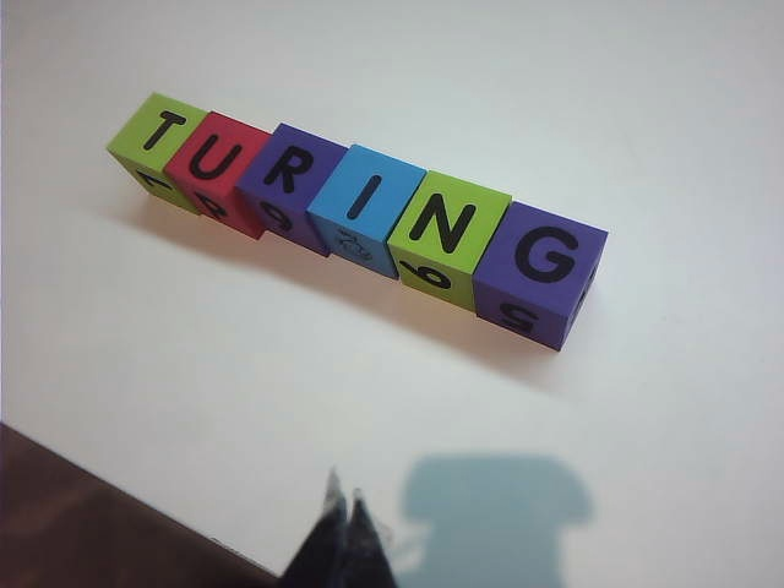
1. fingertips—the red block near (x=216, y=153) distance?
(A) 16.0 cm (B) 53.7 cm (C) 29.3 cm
(C)
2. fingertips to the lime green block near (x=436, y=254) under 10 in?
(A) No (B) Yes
(B)
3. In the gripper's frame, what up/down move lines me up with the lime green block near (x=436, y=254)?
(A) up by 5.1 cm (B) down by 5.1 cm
(B)
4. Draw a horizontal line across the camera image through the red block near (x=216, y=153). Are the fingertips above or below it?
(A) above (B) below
(B)
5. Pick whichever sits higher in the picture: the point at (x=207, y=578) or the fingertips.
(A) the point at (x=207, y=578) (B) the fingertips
(B)
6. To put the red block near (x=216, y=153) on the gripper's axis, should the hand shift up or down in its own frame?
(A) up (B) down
(B)
